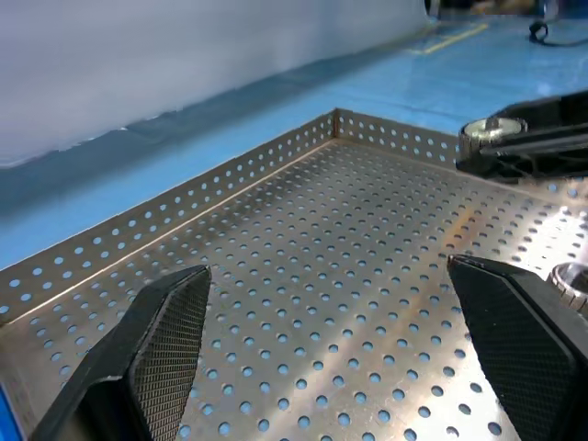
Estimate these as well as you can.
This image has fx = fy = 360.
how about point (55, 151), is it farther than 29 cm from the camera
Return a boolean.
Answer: True
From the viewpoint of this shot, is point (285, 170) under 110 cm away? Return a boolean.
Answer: True
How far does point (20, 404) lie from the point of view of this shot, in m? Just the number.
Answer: 0.208
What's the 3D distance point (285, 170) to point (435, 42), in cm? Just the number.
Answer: 78.4
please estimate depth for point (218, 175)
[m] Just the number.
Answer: 0.361
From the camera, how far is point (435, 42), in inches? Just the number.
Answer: 37.7
